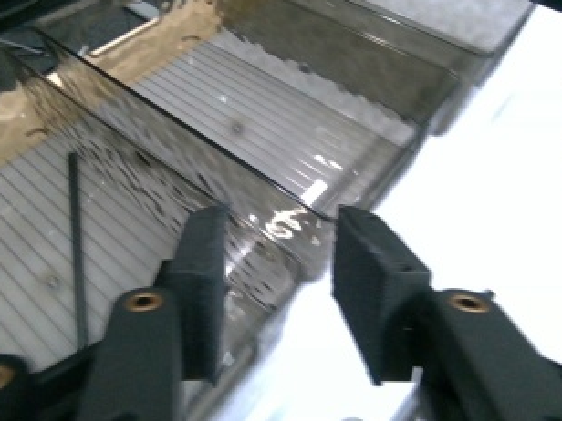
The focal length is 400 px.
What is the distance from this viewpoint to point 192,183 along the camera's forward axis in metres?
0.201

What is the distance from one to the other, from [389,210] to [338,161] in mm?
55

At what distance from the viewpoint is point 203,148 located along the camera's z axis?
0.225 meters

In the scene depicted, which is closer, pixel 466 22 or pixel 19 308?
pixel 19 308

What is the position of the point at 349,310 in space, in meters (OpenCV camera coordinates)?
(0.016, 0.023, 0.093)

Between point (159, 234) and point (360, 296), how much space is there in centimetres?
20.4

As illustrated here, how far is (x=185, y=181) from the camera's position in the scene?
20.4cm

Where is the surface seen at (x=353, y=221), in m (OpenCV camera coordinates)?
(0.017, 0.003, 0.096)

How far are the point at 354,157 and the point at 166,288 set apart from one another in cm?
26.9

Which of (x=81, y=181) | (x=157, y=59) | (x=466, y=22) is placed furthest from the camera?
(x=466, y=22)

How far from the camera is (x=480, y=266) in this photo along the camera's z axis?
281 millimetres

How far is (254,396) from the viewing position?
8.63 inches

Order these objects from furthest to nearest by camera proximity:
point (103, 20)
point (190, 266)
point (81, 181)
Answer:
1. point (103, 20)
2. point (81, 181)
3. point (190, 266)

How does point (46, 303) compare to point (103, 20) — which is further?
point (103, 20)

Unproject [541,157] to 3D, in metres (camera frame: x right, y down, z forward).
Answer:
(0.214, -0.044, 0.345)

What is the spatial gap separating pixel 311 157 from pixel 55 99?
18.8cm

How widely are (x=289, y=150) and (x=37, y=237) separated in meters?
0.196

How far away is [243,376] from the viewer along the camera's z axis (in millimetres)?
222

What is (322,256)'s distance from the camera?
234 mm

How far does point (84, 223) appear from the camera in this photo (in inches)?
10.40

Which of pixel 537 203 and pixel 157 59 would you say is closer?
pixel 537 203

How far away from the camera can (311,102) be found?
13.95 inches

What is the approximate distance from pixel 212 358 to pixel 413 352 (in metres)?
0.039
